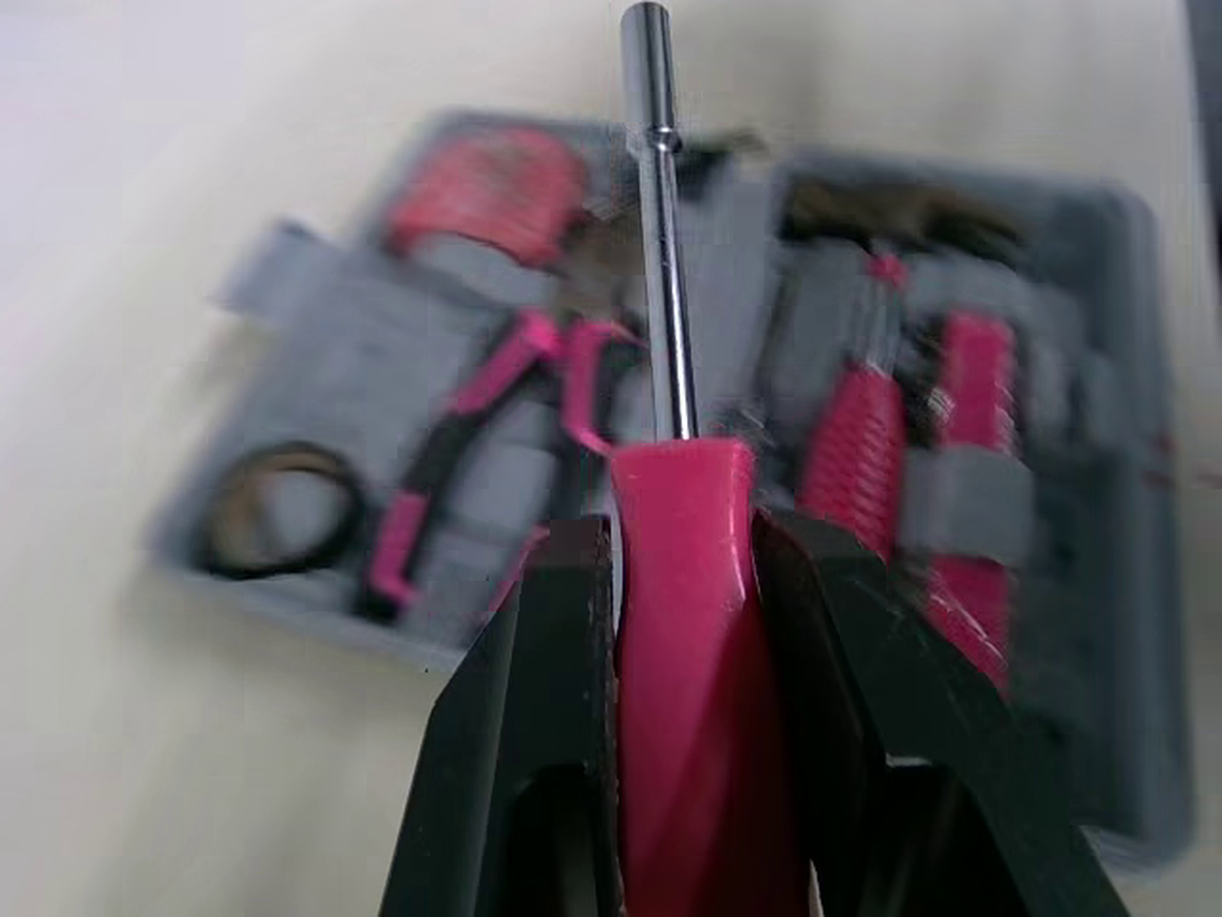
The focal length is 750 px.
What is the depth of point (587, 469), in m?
0.195
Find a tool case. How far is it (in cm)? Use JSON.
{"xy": [375, 333], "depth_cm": 22.7}
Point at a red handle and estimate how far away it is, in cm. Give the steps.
Position in the image: (850, 482)
Edges: (810, 454), (900, 467)
Span in pixels = √((900 − 810)² + (467 − 454)²) = 91 px
Physical span ≈ 2.3 cm
Distance from the camera = focal length × physical span / span in pixels = 750 × 2.3 / 91 = 19.0 cm
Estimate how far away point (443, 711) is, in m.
0.064
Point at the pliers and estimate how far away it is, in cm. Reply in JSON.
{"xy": [575, 339], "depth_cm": 21.4}
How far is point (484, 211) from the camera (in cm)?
24.5
